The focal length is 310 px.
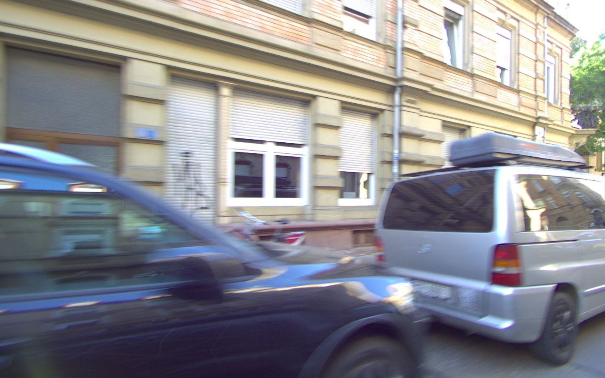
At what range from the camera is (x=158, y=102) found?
5.26 metres

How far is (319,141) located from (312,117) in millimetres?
540

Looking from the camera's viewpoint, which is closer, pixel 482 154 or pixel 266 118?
pixel 482 154

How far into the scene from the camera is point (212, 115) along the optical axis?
5.96 m

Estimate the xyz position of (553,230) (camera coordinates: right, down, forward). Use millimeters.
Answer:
(2381, 361, 2974)

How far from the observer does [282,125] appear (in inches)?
266

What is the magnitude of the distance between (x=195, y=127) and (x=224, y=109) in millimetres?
639

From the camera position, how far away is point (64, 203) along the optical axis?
3.95ft

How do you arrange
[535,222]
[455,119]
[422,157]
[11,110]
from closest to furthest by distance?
[535,222] < [11,110] < [422,157] < [455,119]

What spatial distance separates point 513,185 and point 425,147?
5.99 meters

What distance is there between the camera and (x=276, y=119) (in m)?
6.66

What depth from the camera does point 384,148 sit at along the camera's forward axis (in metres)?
8.00

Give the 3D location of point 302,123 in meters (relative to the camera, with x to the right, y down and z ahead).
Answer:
(-0.05, -1.46, 7.01)

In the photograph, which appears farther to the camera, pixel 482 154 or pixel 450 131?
pixel 450 131

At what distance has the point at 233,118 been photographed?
616 cm

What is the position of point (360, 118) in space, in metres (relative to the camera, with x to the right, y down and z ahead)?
(1.43, -1.80, 8.00)

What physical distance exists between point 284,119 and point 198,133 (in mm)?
1917

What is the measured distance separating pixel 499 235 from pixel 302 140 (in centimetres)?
488

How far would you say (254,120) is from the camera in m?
6.41

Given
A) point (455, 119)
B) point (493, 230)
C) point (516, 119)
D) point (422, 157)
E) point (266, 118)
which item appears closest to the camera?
point (493, 230)

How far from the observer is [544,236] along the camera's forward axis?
2896mm

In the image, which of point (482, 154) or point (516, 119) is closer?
point (482, 154)

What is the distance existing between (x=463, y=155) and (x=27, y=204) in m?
3.63
